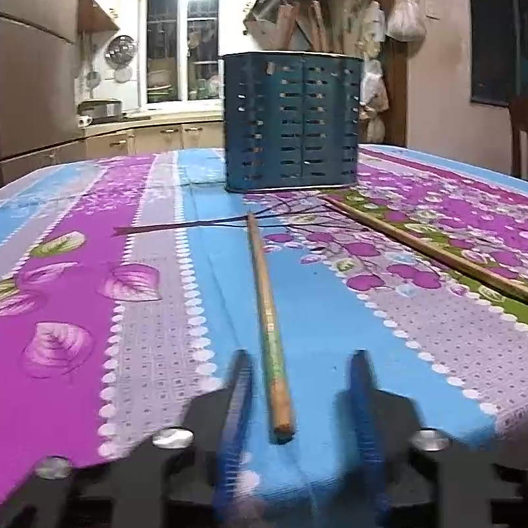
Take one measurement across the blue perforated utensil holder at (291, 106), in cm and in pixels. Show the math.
Actual size ≈ 13.5 cm
Edge pixels: (224, 121), (358, 120)
Size in pixels = sqrt((358 - 224)^2 + (121 - 120)^2) = 134 px
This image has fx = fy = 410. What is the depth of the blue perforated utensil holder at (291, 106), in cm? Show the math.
Depth = focal length * actual size / size in pixels = 410 * 13.5 / 134 = 41.3 cm
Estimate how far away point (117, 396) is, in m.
0.120
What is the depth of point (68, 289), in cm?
19.3
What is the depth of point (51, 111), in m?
0.976
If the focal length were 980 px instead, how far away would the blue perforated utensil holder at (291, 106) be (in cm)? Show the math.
Depth = focal length * actual size / size in pixels = 980 * 13.5 / 134 = 98.7 cm
